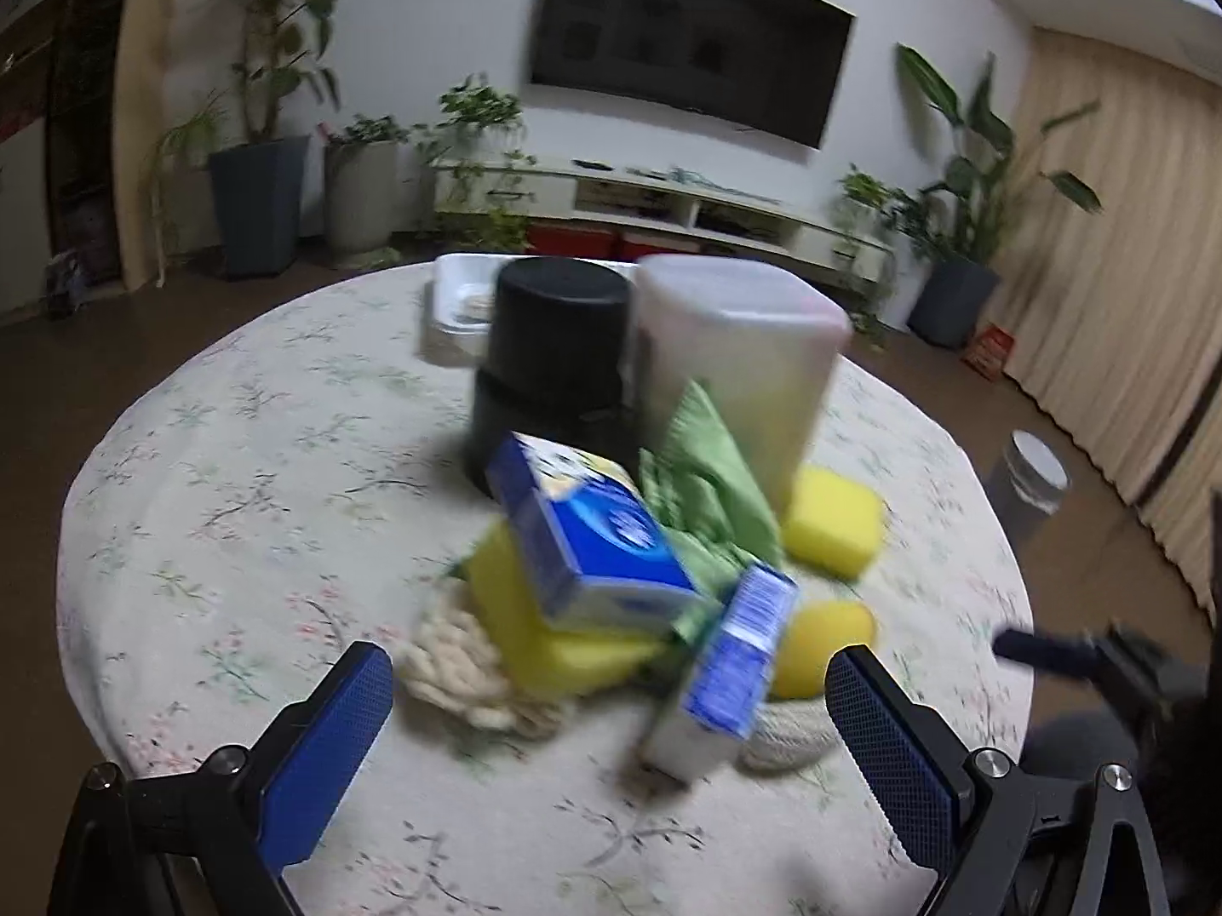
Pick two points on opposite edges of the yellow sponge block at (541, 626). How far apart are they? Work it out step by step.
Physical span ≈ 6.4 cm
Edge pixels: (467, 571), (617, 683)
Apparent span = sqrt((617 - 467)^2 + (683 - 571)^2) = 187 px
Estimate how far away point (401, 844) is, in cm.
13.7
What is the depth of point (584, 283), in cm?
22.3
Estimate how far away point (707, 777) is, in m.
0.18
